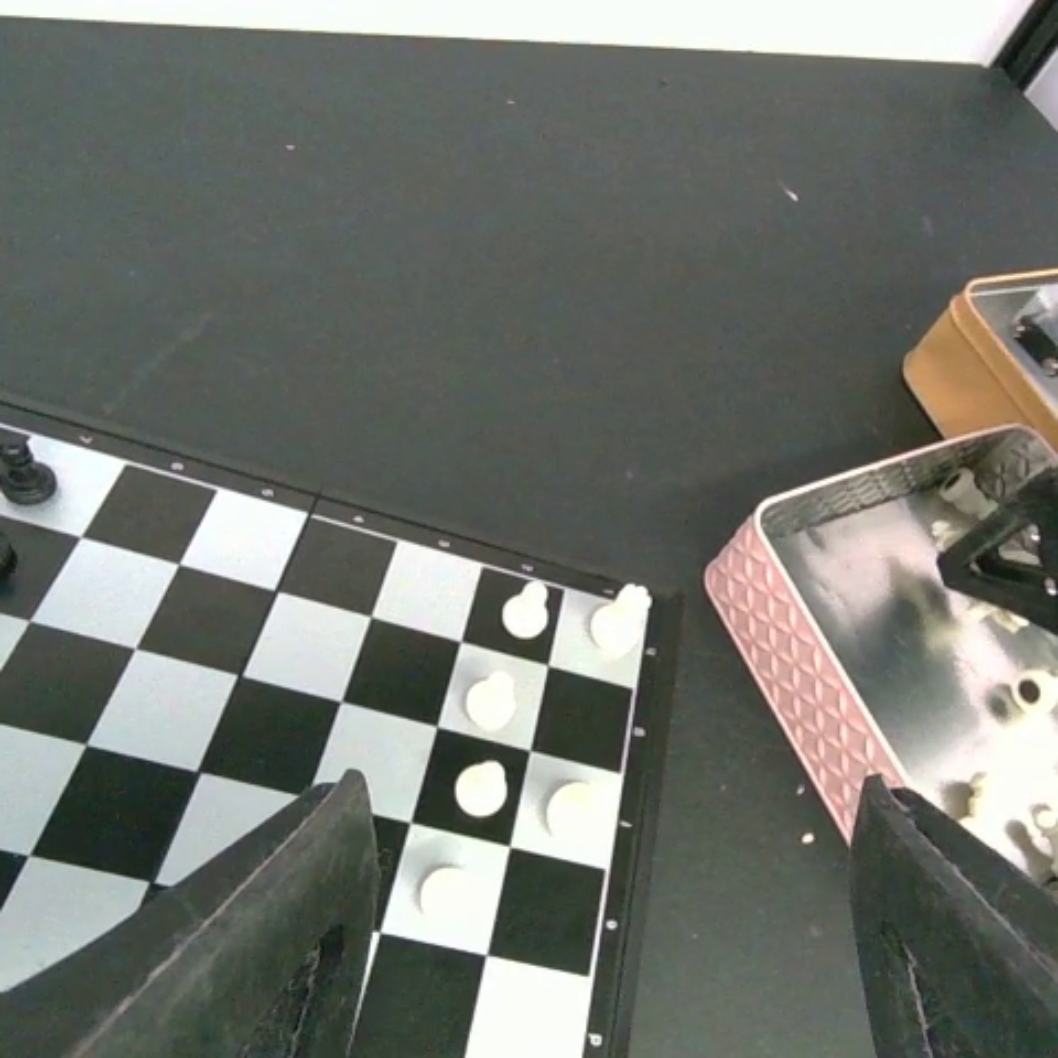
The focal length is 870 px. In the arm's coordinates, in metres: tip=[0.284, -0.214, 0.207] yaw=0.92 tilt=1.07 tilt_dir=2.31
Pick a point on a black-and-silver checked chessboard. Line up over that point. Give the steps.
Black-and-silver checked chessboard: at (208, 638)
Where the gripper would land: (419, 1001)
Gap right in the image ≈ -0.081 m
Gap up in the image ≈ 0.099 m
Image right, in the arm's axes = (cos(yaw), sin(yaw)) = (cos(0.92), sin(0.92)) = (0.606, 0.796)
Image up, in the arm's axes = (-sin(yaw), cos(yaw)) = (-0.796, 0.606)
Move = gap right × image right + gap up × image up = -0.081 × (0.606, 0.796) + 0.099 × (-0.796, 0.606) = (-0.128, -0.004) m
Target = tip + move = (0.284, -0.214) + (-0.128, -0.004) = (0.156, -0.218) m
Length of the move = √((-0.128)² + (-0.004)²) = 0.128 m
Already lined up (within 0.02 m)? 0.128 ≥ 0.02, so no
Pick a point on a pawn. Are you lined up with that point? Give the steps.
Pawn: at (27, 483)
Where the gripper would land: (419, 1001)
Gap right in the image ≈ -0.146 m
Gap up in the image ≈ 0.141 m
Image right, in the arm's axes = (cos(yaw), sin(yaw)) = (cos(0.92), sin(0.92)) = (0.606, 0.796)
Image up, in the arm's axes = (-sin(yaw), cos(yaw)) = (-0.796, 0.606)
Move = gap right × image right + gap up × image up = -0.146 × (0.606, 0.796) + 0.141 × (-0.796, 0.606) = (-0.201, -0.031) m
Target = tip + move = (0.284, -0.214) + (-0.201, -0.031) = (0.083, -0.245) m
Length of the move = √((-0.201)² + (-0.031)²) = 0.203 m
Lined up (within 0.02 m)? 0.203 ≥ 0.02, so no
